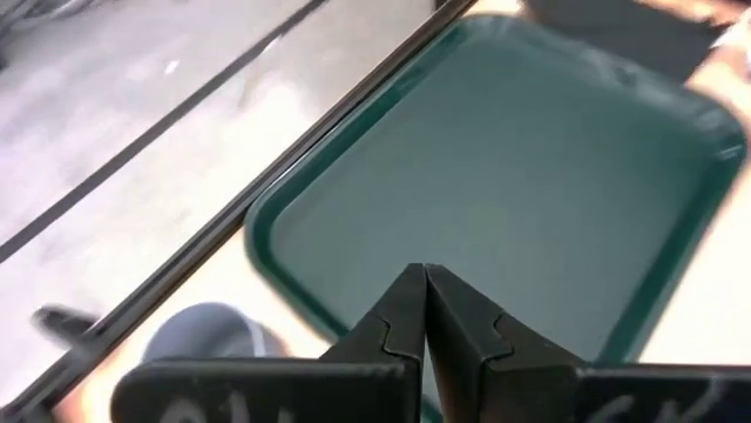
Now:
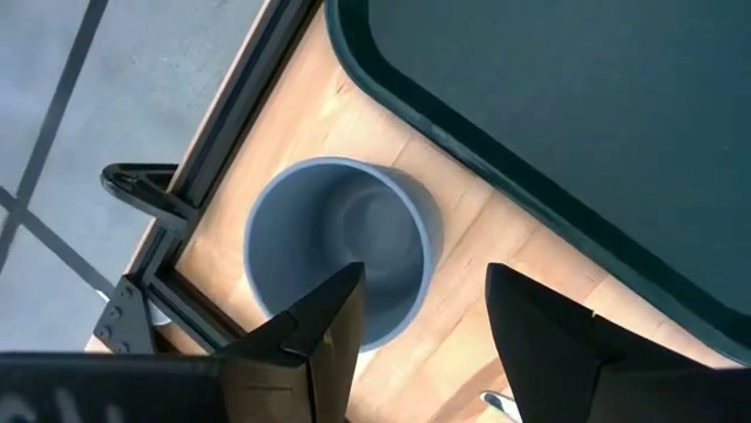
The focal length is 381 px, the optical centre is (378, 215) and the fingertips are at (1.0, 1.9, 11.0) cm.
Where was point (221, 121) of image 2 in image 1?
[147, 288]
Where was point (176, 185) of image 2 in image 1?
[97, 326]
